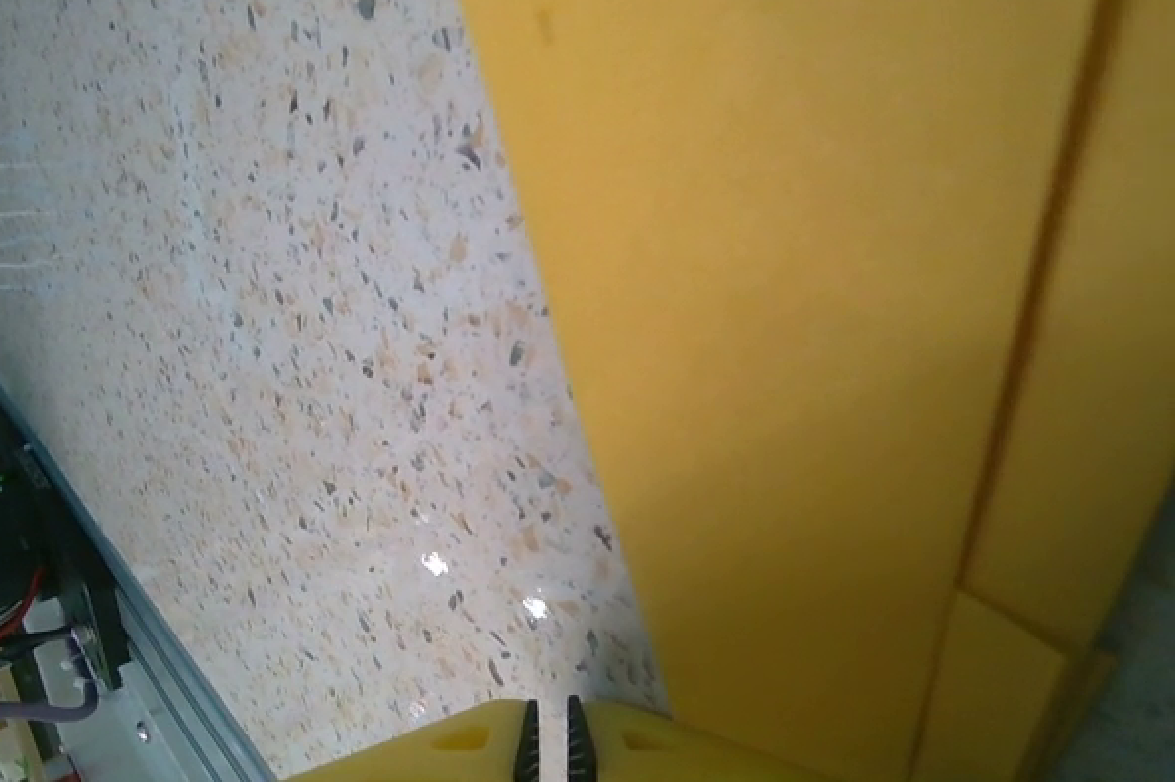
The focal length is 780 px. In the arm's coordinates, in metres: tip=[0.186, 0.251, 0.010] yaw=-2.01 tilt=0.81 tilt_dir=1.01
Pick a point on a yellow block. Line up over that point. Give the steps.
Yellow block: pixel (781, 169)
Spot straight below the gripper: (578, 721)
Error right in the picture: about 0.023 m
Error up in the picture: about 0.065 m
Picture right, in the arm's axes = (cos(yaw), sin(yaw)) = (cos(-2.01), sin(-2.01)) = (-0.425, -0.905)
Picture up, in the arm's axes = (-sin(yaw), cos(yaw)) = (0.905, -0.425)
Move = error right * picture right + error up * picture up = 0.023 * (-0.425, -0.905) + 0.065 * (0.905, -0.425) = (0.049, -0.048) m
Target = tip + move = (0.186, 0.251) + (0.049, -0.048) = (0.235, 0.203) m
Distance to move = sqrt(0.049^2 + (-0.048)^2) = 0.069 m
Lined up already (within 0.02 m)? 0.069 >= 0.02, so no
